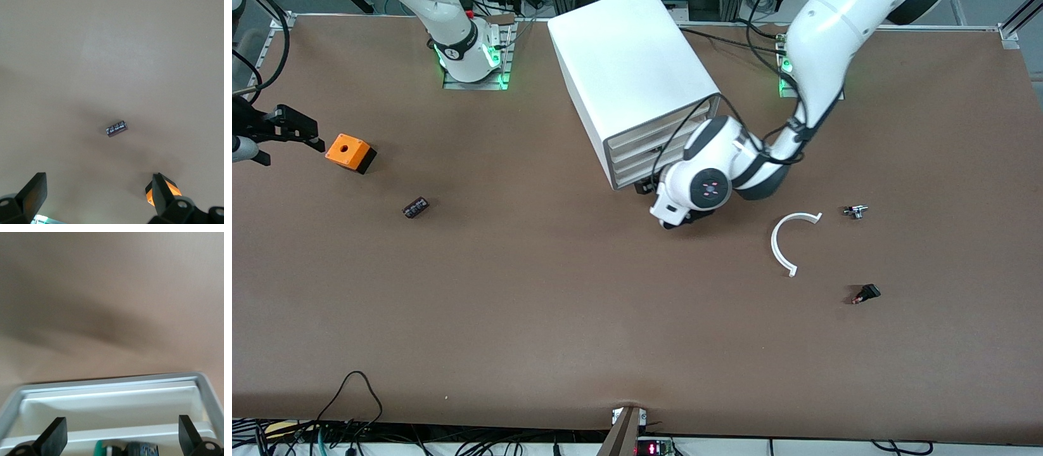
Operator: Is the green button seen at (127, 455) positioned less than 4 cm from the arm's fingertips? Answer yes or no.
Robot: no
